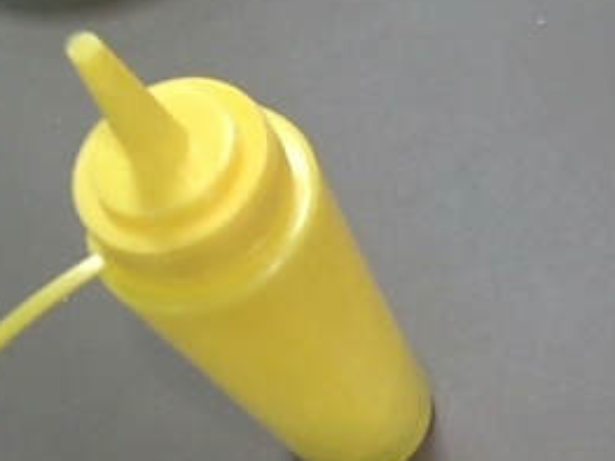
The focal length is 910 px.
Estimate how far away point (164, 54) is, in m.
0.379
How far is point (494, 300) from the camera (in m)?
0.302
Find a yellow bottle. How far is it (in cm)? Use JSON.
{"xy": [220, 239], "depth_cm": 15.6}
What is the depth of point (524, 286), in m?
0.302
